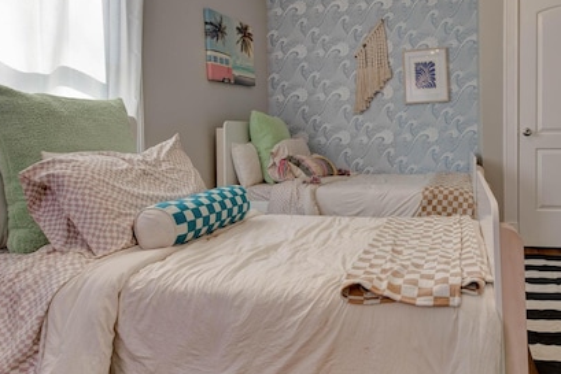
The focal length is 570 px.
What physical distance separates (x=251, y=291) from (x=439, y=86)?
372cm

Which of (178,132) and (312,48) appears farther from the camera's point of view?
(312,48)

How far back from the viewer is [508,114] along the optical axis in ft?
12.8

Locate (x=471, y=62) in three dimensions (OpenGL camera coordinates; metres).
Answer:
(1.57, 1.02, -4.57)

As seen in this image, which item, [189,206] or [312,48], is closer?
[189,206]

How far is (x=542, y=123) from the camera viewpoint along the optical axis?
3.85 metres

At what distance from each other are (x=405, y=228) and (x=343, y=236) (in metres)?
0.25

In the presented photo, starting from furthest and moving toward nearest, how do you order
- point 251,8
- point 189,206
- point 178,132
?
1. point 251,8
2. point 178,132
3. point 189,206

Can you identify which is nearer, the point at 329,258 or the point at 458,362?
the point at 458,362

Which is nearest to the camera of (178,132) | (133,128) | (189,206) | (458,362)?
(458,362)

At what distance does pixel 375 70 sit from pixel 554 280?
7.94ft

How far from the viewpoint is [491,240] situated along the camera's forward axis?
132 centimetres

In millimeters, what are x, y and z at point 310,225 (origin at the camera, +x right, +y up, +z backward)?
(120, -151, -2217)

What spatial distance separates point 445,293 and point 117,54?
7.26 ft

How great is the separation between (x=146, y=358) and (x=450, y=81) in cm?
387

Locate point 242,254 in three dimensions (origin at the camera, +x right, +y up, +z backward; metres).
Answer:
(-0.11, -0.20, -1.72)

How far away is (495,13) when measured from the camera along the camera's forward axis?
3.89 metres

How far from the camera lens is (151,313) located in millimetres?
1434

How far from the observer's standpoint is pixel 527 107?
152 inches

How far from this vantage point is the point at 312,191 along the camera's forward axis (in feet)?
11.7

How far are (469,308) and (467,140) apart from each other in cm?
367

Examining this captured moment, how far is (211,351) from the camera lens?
138 cm

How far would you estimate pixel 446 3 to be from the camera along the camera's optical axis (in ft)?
15.2
